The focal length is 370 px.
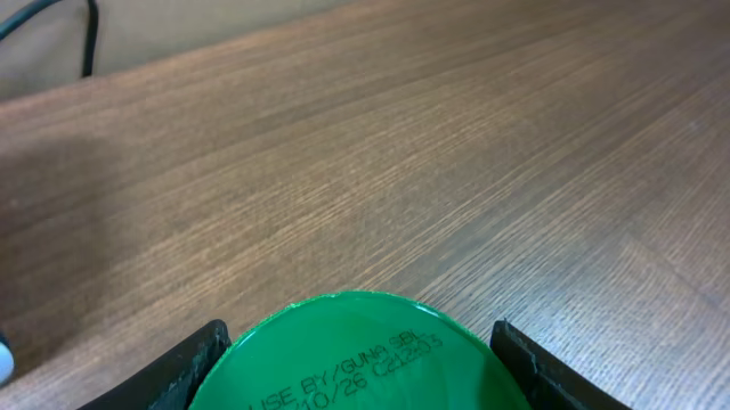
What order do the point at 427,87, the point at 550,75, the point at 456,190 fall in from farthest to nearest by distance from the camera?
the point at 550,75 → the point at 427,87 → the point at 456,190

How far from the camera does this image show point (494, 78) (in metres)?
0.300

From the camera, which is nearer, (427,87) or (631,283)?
(631,283)

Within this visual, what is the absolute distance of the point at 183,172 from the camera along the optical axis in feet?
0.680

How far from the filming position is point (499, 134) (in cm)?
26.0

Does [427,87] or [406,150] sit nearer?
[406,150]

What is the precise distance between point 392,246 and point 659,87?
1.010 ft

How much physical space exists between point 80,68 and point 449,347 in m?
0.278

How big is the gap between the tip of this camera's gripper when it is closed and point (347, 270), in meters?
0.091

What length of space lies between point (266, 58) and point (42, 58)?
5.28 inches

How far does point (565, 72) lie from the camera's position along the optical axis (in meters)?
0.320

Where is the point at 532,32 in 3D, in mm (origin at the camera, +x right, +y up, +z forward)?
(164, 165, 353)

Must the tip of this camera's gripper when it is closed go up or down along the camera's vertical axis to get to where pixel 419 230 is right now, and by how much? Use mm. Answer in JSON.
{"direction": "up", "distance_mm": 20}

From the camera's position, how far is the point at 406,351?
75mm

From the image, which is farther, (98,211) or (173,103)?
(173,103)

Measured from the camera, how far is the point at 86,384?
14.3cm

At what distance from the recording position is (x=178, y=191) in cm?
20.0

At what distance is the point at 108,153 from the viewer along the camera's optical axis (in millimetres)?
208

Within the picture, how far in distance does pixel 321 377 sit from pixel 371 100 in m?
0.220

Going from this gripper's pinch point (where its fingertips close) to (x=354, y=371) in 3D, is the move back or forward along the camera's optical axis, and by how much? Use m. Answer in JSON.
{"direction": "back", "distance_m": 0.023}

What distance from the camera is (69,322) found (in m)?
0.155

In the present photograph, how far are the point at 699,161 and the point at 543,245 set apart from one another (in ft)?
0.555

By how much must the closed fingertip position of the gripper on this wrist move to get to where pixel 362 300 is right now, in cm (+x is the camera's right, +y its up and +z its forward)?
(0.0, 1.3, -1.2)

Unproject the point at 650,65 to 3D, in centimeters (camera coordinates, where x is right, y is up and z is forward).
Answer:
(27.3, 13.1, 34.6)

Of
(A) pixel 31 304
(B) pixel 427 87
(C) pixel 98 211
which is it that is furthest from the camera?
(B) pixel 427 87

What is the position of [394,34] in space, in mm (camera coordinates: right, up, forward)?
(28, 147, 319)

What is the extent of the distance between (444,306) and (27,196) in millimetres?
217
